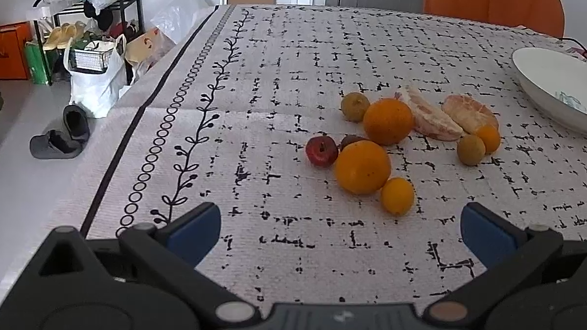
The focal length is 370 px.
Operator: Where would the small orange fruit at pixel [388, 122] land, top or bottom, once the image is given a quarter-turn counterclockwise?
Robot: Top.
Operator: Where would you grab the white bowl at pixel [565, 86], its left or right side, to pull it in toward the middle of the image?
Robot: Left.
